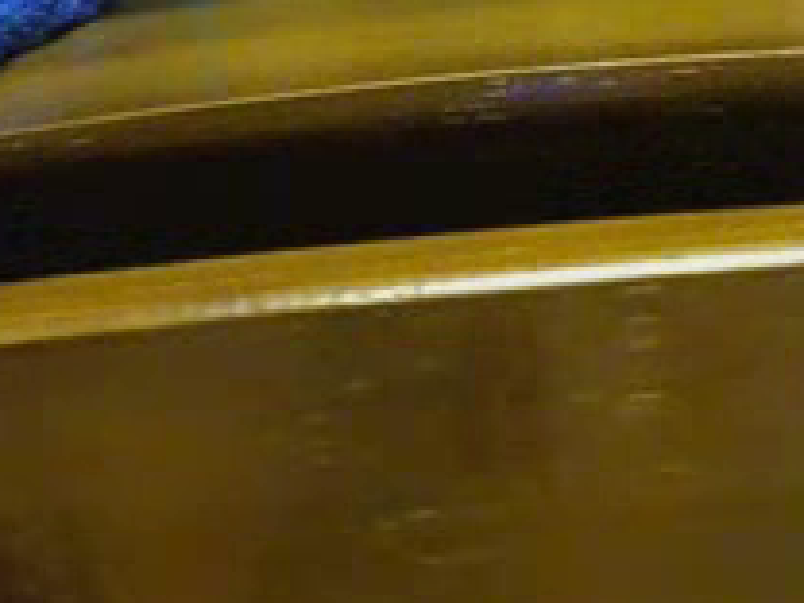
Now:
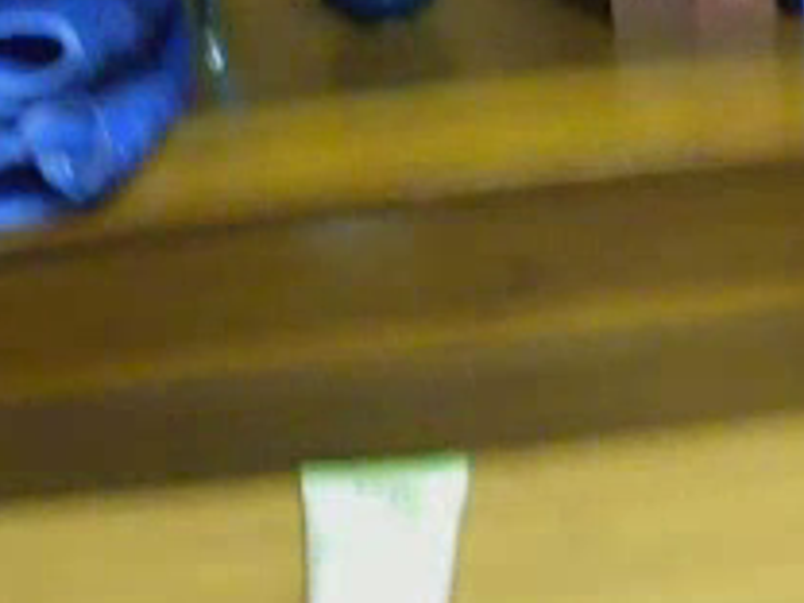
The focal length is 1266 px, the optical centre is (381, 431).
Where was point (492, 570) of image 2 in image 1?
out of view
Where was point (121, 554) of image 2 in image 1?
out of view
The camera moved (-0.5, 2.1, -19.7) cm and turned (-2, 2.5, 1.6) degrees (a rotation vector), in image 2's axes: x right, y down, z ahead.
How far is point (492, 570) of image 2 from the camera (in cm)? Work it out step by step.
Same point in image 1: out of view, so can't triangulate
Depth ≈ 39.0 cm
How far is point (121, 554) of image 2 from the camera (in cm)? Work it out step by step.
Same point in image 1: out of view, so can't triangulate
Depth ≈ 41.7 cm
